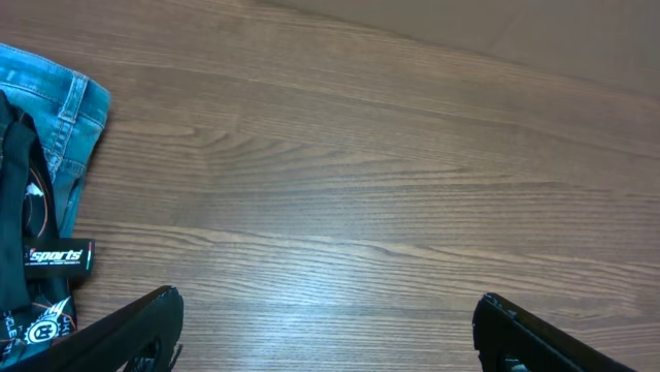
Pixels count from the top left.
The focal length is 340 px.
Say the depth of the point at x=377, y=333. (in centimeters) -> around 34.4 cm
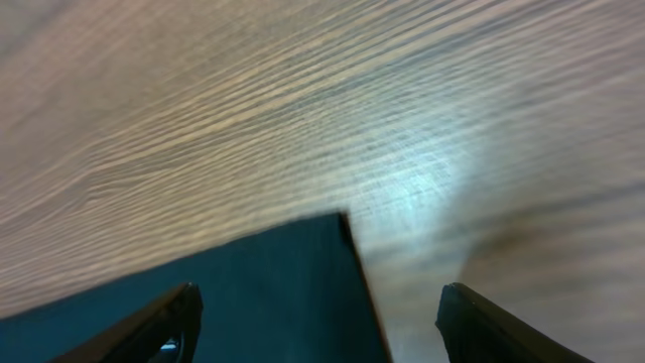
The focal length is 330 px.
Say the depth of the point at x=163, y=108. (in centimeters) -> around 22.1 cm
